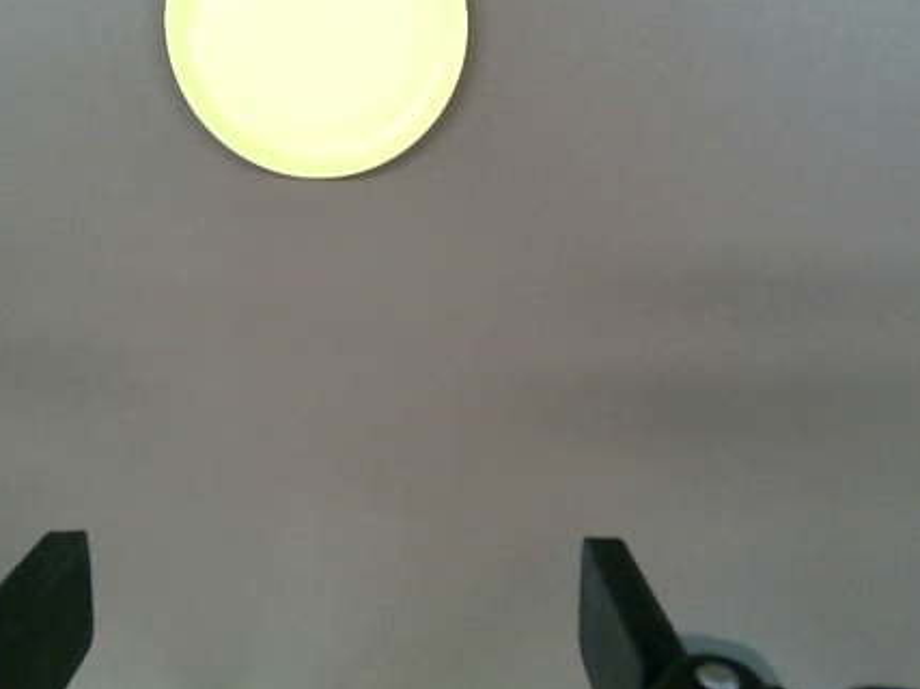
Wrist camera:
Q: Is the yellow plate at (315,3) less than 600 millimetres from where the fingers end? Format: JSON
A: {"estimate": true}
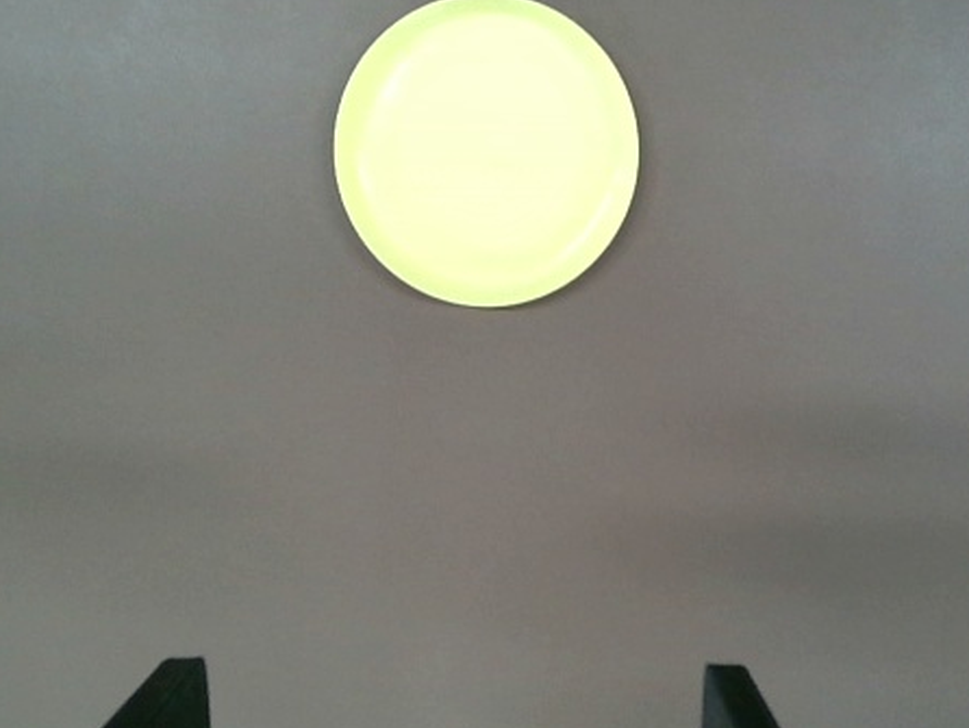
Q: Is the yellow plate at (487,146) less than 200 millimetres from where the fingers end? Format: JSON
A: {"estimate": false}
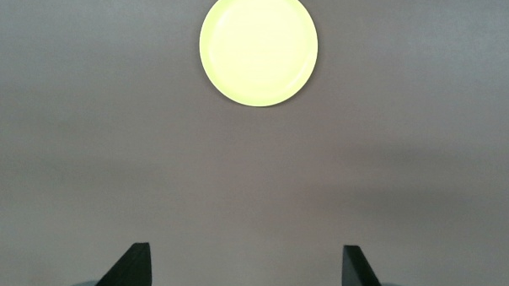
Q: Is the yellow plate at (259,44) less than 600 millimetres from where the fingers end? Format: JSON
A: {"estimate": true}
